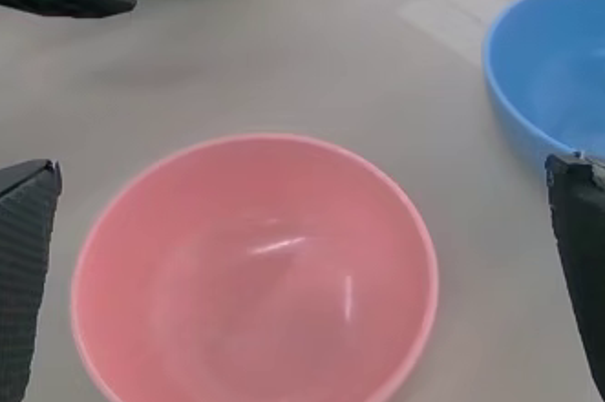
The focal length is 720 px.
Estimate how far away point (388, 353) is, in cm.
26.4
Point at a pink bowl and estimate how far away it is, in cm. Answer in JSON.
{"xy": [256, 278], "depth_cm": 31.6}
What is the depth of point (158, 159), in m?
0.376
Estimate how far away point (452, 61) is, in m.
0.405
